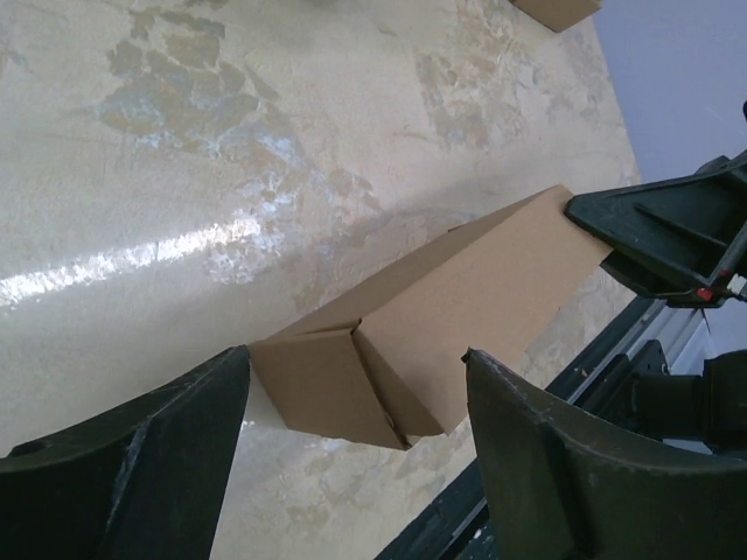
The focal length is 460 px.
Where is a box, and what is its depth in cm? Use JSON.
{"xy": [367, 370], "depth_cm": 16.2}
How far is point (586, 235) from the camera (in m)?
0.258
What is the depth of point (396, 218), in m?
0.310
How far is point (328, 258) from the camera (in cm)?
27.0
